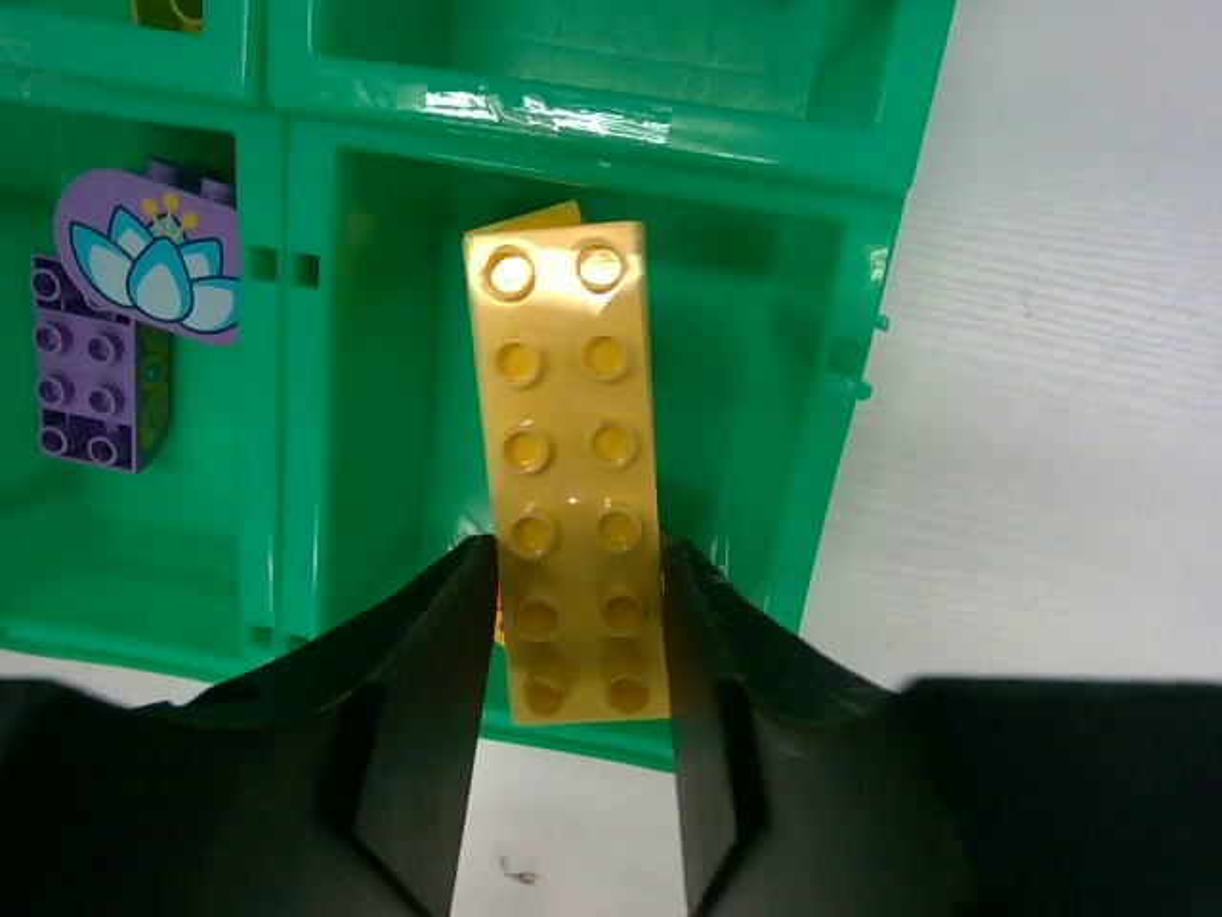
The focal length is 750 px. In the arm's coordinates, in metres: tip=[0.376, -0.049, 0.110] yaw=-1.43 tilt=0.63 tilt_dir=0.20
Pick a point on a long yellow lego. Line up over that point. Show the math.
Long yellow lego: pixel (566, 459)
Going straight down, the gripper lands at: (576, 555)
Offset right in the image ≈ -0.001 m
Offset up in the image ≈ 0.021 m
Image right, in the arm's axes = (cos(yaw), sin(yaw)) = (cos(-1.43), sin(-1.43)) = (0.140, -0.990)
Image up, in the arm's axes = (-sin(yaw), cos(yaw)) = (0.990, 0.140)
Move = offset right · image right + offset up · image up = -0.001 · (0.140, -0.990) + 0.021 · (0.990, 0.140) = (0.021, 0.004) m
Target = tip + move = (0.376, -0.049) + (0.021, 0.004) = (0.397, -0.045) m
Length of the move = √(0.021² + 0.004²) = 0.021 m
Already lined up (within 0.02 m)? 0.021 ≥ 0.02, so no
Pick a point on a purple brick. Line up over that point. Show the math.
Purple brick: pixel (86, 373)
Going straight down, the gripper lands at: (576, 555)
Offset right in the image ≈ -0.155 m
Offset up in the image ≈ 0.024 m
Image right, in the arm's axes = (cos(yaw), sin(yaw)) = (cos(-1.43), sin(-1.43)) = (0.140, -0.990)
Image up, in the arm's axes = (-sin(yaw), cos(yaw)) = (0.990, 0.140)
Move = offset right · image right + offset up · image up = -0.155 · (0.140, -0.990) + 0.024 · (0.990, 0.140) = (0.002, 0.157) m
Target = tip + move = (0.376, -0.049) + (0.002, 0.157) = (0.378, 0.108) m
Length of the move = √(0.002² + 0.157²) = 0.157 m
Already lined up (within 0.02 m)? 0.157 ≥ 0.02, so no
